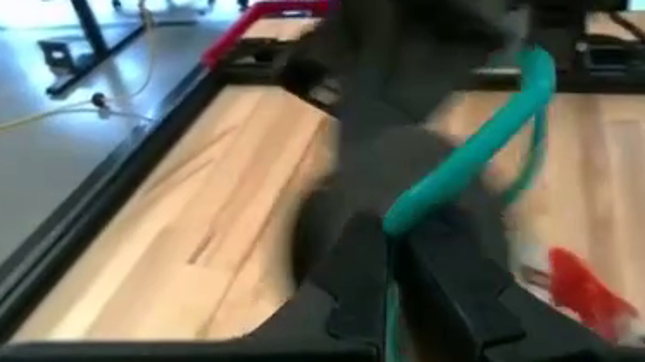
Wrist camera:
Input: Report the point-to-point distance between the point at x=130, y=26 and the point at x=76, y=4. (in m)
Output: Roughly 0.43 meters
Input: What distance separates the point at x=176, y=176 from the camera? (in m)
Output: Roughly 0.53 meters
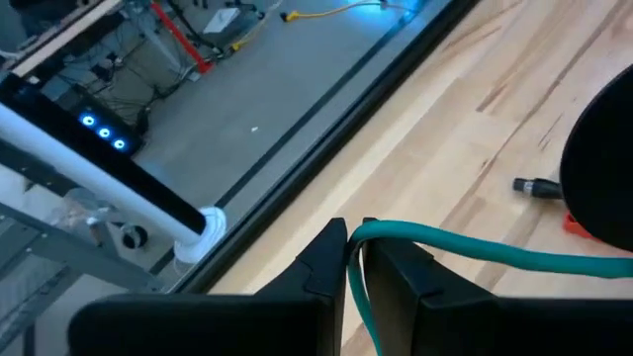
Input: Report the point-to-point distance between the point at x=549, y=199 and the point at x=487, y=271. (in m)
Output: Roughly 0.07 meters
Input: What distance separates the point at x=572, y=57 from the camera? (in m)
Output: Roughly 0.30 meters
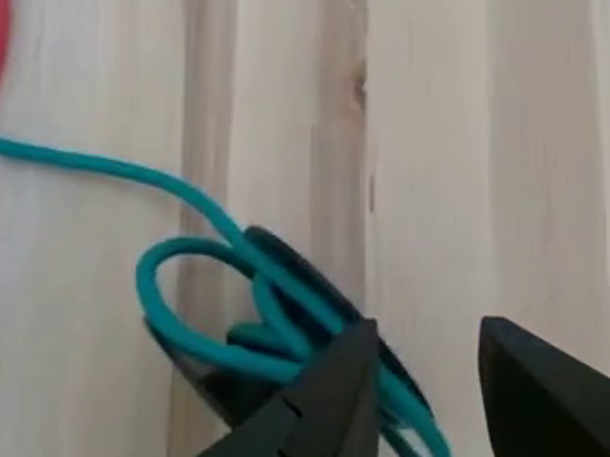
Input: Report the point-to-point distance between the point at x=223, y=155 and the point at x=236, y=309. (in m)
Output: Roughly 0.05 meters
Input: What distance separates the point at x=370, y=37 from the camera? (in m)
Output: Roughly 0.21 meters
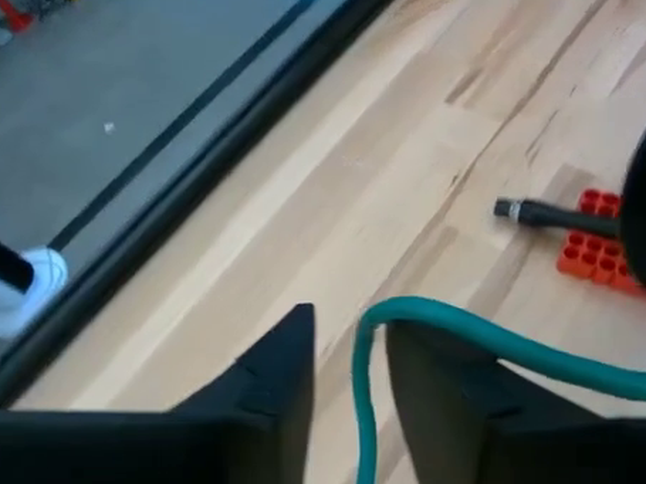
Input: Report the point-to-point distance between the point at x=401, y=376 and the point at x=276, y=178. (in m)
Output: Roughly 0.24 meters
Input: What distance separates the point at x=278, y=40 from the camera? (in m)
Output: Roughly 1.79 meters
